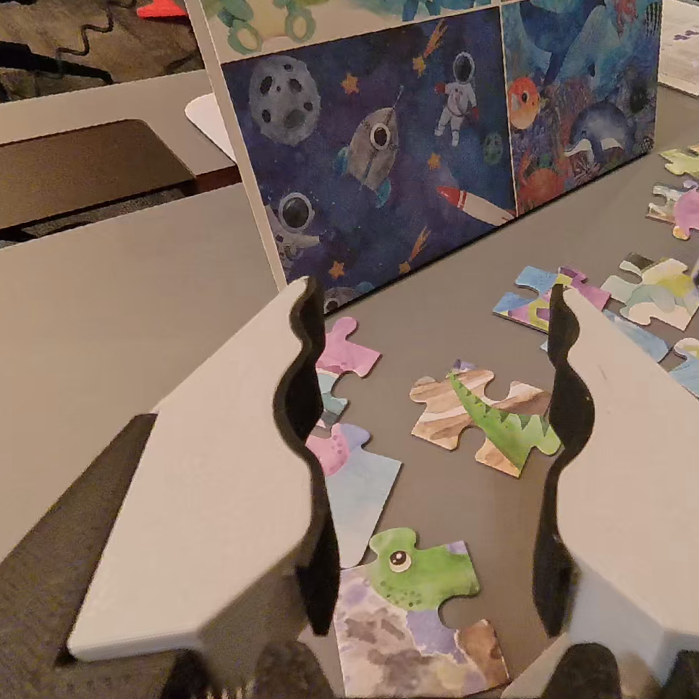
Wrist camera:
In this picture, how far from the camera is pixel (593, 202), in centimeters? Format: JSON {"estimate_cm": 34.4}
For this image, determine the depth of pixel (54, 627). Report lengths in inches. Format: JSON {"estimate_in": 2.7}
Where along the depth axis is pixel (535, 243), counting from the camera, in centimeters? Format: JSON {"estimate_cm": 31.6}
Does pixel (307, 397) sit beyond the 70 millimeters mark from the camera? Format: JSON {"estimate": true}
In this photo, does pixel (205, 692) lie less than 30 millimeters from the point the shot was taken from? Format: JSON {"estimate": false}
